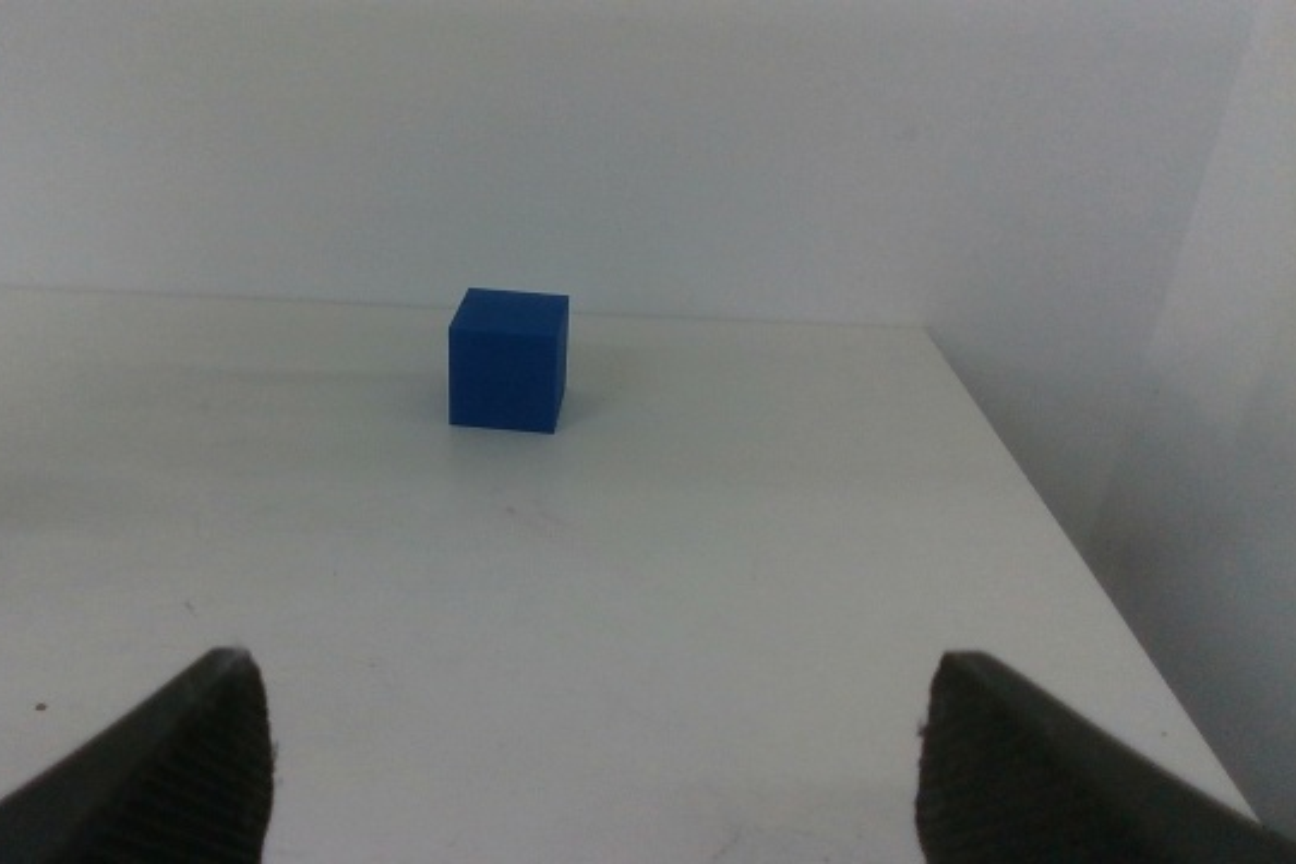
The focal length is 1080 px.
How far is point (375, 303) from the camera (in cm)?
64.2
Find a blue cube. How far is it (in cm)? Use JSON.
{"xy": [510, 358], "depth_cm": 48.9}
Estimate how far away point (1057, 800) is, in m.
0.091
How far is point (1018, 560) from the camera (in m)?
0.434
